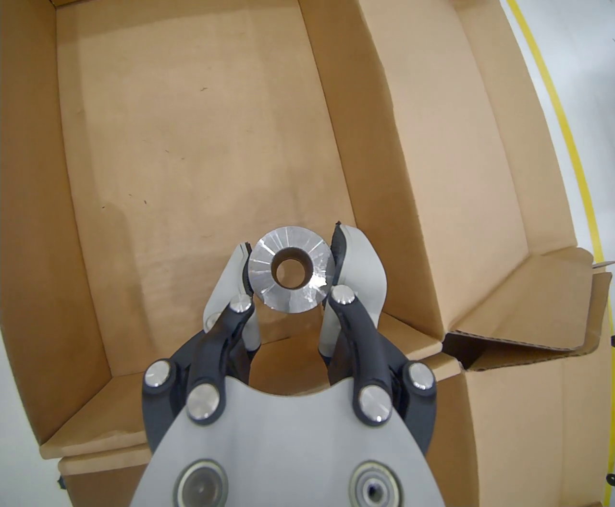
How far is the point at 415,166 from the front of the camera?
0.124 m

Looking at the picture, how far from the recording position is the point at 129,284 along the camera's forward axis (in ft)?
0.526

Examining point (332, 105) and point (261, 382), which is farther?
point (332, 105)

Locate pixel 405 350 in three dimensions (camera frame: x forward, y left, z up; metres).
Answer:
(0.119, -0.056, -0.056)

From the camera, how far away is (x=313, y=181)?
18.0 cm

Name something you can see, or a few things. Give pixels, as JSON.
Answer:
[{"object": "metal ring", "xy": [312, 283]}]

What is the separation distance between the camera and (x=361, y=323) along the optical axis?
3.09 inches

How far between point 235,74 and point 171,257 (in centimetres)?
15.0

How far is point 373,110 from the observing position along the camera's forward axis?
134 mm

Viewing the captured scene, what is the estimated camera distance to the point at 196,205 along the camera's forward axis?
0.168 meters

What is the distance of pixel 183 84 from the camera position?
0.556ft

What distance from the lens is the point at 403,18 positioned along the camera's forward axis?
0.473 feet

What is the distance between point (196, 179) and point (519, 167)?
0.319 m

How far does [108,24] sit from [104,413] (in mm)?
276

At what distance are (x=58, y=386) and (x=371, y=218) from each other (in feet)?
0.688

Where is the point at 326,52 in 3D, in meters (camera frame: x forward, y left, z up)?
(0.164, -0.020, 0.144)

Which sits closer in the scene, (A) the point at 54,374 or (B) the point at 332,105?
(A) the point at 54,374

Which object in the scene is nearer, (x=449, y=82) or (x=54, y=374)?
(x=54, y=374)
